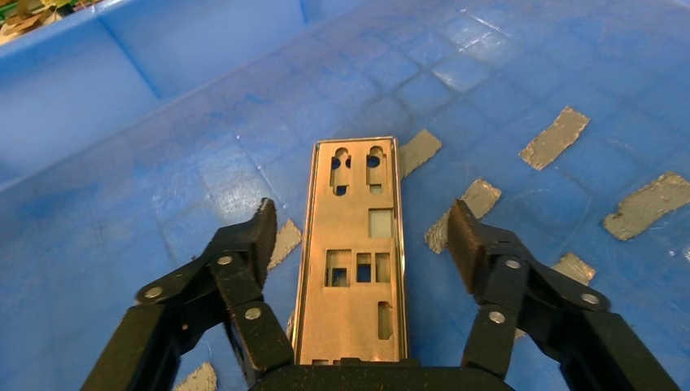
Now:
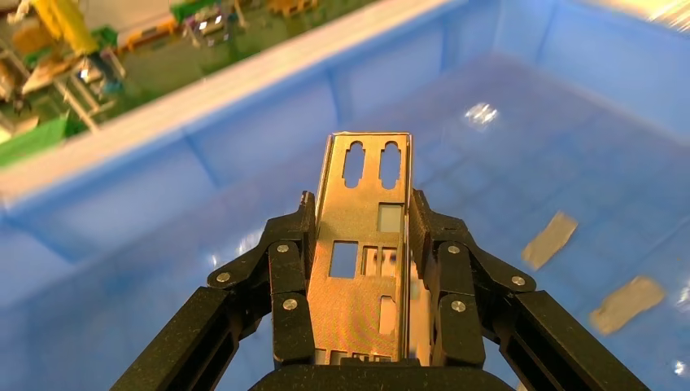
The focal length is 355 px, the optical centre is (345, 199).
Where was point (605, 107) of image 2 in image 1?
out of view
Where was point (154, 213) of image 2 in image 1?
[81, 131]
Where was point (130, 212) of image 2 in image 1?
[48, 127]
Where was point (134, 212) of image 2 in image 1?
[54, 127]
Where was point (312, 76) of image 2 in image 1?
out of view
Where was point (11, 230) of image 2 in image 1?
out of view
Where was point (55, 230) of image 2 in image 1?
out of view
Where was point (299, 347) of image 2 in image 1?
on the gripper
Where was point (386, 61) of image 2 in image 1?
out of view
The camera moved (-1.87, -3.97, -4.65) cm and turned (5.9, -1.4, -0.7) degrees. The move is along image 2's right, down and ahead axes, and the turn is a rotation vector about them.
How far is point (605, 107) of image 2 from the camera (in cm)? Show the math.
Match in image 1: out of view, so can't triangulate
Depth by eye: about 29.2 cm
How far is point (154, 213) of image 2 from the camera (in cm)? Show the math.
Match in image 1: (81, 131)
Lens distortion: small
With the camera's turn undone = (81, 131) rotated by (-5.9, 1.4, 0.7) degrees = (99, 166)
Disparity in x = 99 - 154 = -55 px
Pixels from centre = 99 - 345 = -246 px
Depth = (focal length * move right - pixels from centre * move ahead) / disparity = (355 * (-1.87) - (-246) * (-4.65)) / (-55) = (-663.85 - 1143.9) / (-55) = -1807.75 / (-55) = 32.9 cm
